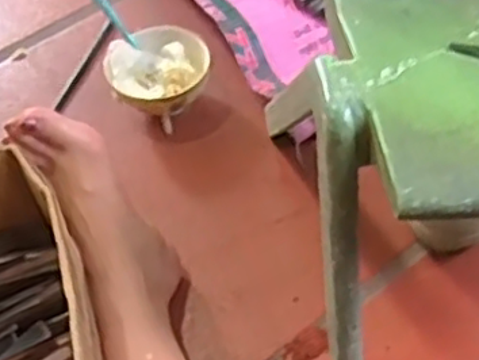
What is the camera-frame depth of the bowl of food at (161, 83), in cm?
85.3
